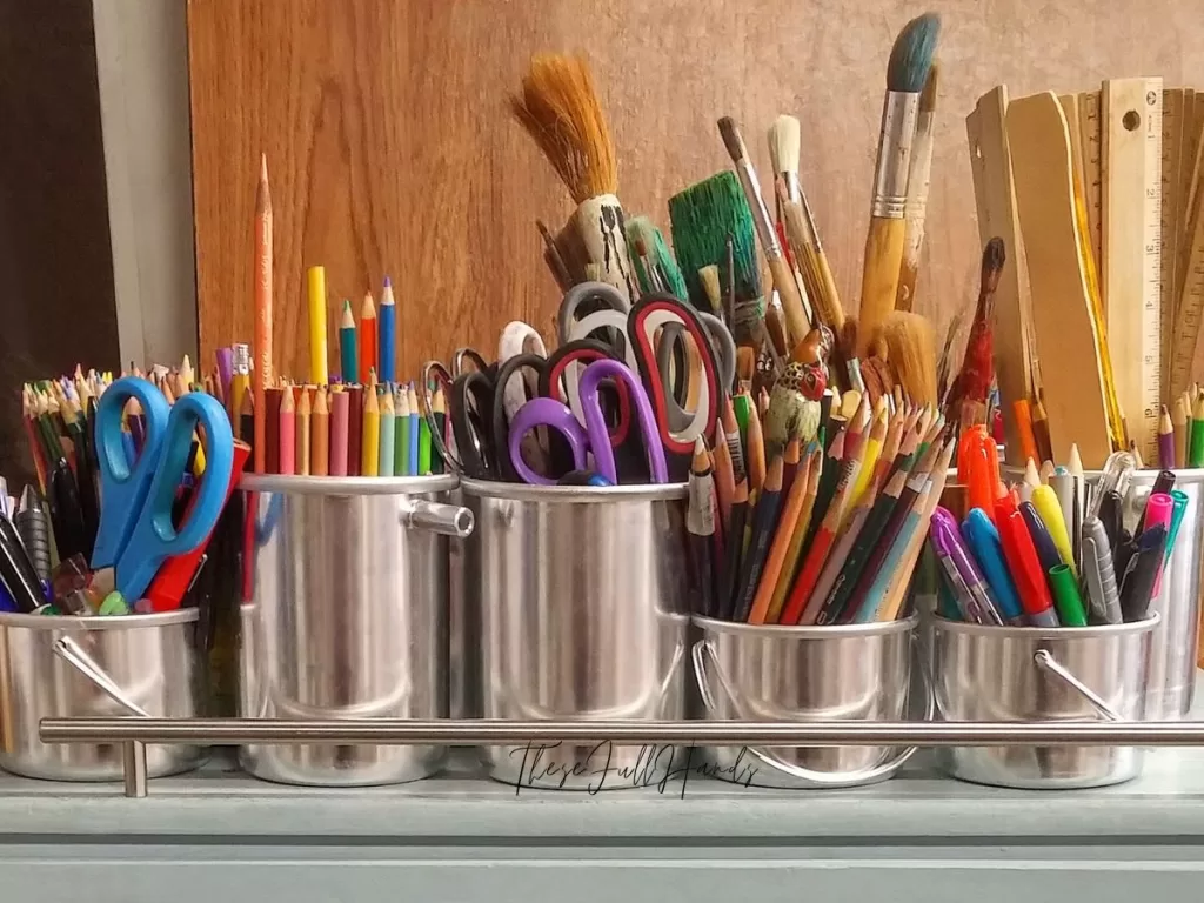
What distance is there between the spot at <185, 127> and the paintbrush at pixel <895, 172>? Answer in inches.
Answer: ~16 inches
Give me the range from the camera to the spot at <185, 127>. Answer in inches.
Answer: ~40 inches
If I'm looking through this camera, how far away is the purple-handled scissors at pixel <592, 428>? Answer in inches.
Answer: ~29 inches
